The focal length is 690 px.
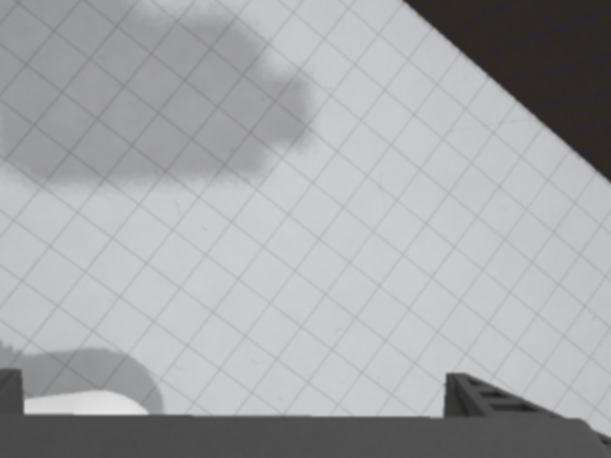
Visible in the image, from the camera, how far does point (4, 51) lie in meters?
0.271

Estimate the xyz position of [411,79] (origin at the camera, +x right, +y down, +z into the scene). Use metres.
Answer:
(0.048, -0.067, 0.302)

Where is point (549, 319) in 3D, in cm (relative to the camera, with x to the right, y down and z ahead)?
(11.4, 4.2, 32.6)

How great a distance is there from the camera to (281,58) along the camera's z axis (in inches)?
11.46

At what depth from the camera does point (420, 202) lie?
0.309 m

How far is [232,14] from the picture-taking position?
0.937ft

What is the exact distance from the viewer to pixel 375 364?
1.024 feet

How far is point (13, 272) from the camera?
11.04 inches

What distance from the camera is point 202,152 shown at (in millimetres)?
289

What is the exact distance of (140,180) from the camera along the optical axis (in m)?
0.286

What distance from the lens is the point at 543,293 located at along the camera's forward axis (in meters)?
0.324
